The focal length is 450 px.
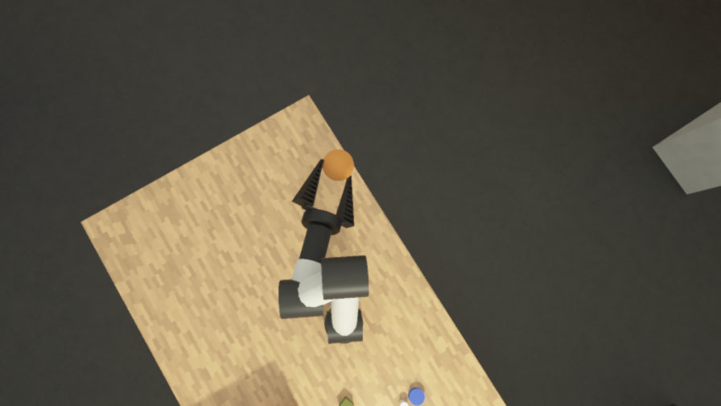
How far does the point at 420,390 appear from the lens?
1137mm

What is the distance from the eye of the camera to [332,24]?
226.6 cm

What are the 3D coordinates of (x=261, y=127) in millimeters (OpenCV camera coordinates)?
(-272, -208, 1248)

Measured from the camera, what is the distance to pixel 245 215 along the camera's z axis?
1.203m

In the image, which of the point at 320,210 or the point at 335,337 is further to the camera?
the point at 335,337

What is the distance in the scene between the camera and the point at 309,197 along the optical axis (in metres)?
0.924

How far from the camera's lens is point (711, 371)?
2080 mm

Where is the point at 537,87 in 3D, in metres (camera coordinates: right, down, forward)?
(0.888, -0.581, 2.274)

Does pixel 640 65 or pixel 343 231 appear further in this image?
pixel 640 65

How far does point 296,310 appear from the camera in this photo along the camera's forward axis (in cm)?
85.0

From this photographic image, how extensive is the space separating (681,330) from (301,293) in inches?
82.11

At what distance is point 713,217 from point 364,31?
1947mm

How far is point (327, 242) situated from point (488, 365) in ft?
4.692

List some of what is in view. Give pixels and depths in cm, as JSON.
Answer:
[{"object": "cap", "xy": [416, 396], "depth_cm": 113.4}]

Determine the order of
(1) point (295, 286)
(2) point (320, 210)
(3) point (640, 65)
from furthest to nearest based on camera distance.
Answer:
(3) point (640, 65)
(2) point (320, 210)
(1) point (295, 286)

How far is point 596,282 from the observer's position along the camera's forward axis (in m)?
2.120

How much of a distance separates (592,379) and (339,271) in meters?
1.792

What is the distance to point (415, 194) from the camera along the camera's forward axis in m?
2.141
